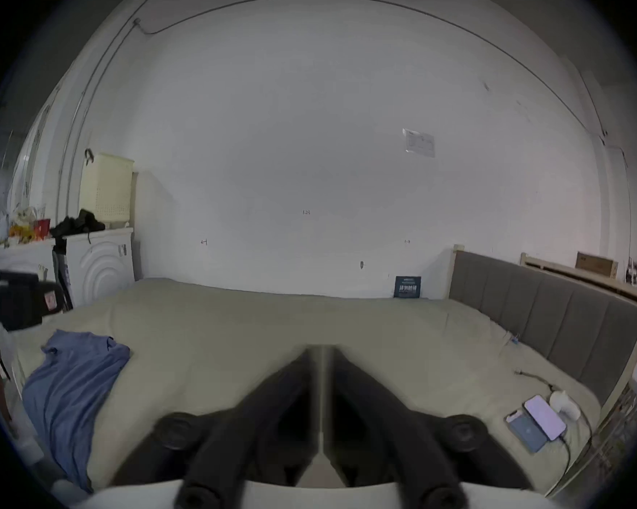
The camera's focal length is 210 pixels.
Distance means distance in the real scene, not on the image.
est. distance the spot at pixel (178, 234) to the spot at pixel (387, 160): 1.40m
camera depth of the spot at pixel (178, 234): 1.17m
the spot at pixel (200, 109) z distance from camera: 1.05m
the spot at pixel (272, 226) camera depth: 1.15m
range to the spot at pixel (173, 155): 1.09m
